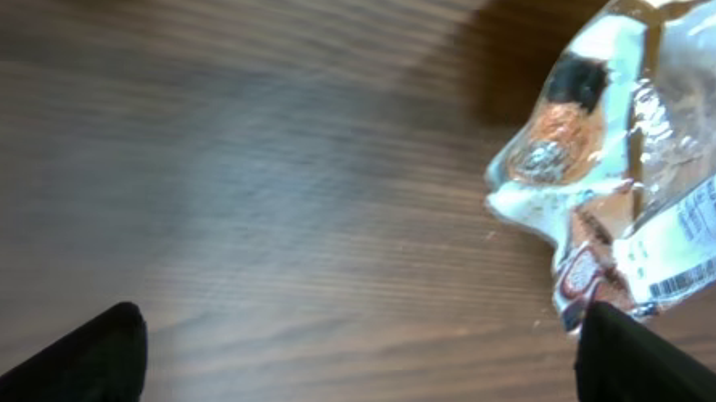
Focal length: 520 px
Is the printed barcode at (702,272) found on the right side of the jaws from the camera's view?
yep
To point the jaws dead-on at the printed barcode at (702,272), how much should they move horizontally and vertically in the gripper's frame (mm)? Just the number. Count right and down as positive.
114, 38
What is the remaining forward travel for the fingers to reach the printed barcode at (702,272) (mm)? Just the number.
62
